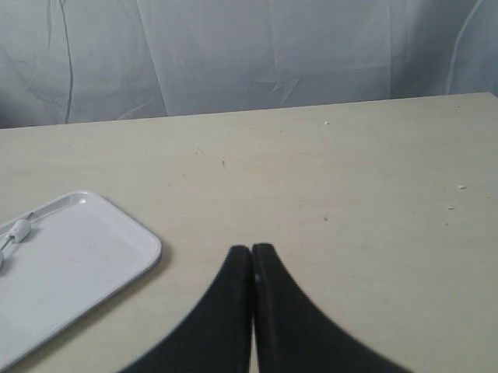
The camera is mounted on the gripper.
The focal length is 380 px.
Input: The tray at (x=86, y=265) is on the left or the right of the end effector?
Output: Relative to the gripper, the tray at (x=86, y=265) is on the left.
Input: What is the projected distance from the fingertips to the tray at (x=86, y=265) along the approach direction (cm)?
Output: The remaining forward travel before the fingers are even with the tray at (x=86, y=265) is 22.7 cm.
